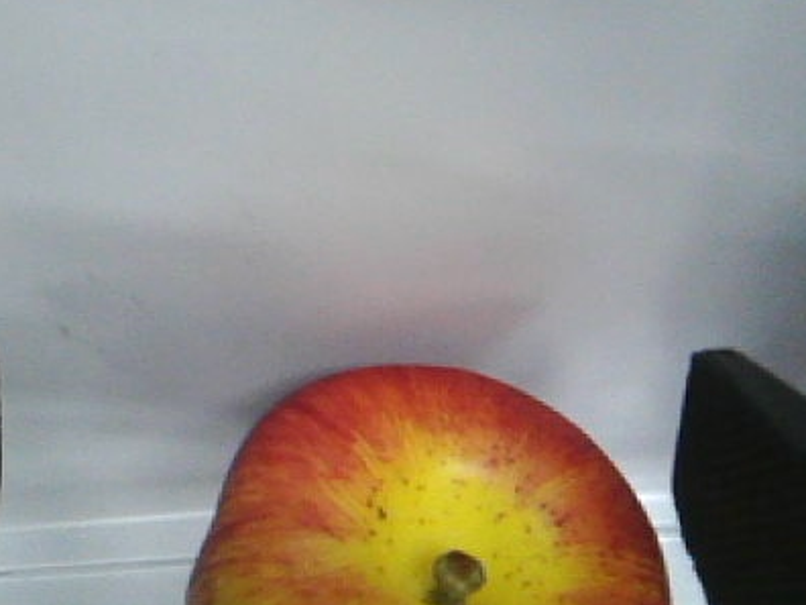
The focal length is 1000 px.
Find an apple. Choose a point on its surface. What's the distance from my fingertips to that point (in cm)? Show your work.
Where the fingertips would meet: at (355, 423), depth ≈ 12.0 cm
Apple: at (420, 530), depth ≈ 14.9 cm
Forward = object depth − fingertip depth = 14.9 − 12.0 = 2.9 cm
Right of the fingertips ≈ 0.9 cm
Down from the fingertips ≈ 2.3 cm
Total distance = √(forward² + right² + down²) = √(2.9² + 0.9² + 2.3²) = 3.8 cm
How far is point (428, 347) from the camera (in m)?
0.193
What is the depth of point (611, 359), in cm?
19.7
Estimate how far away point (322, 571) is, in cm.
14.0
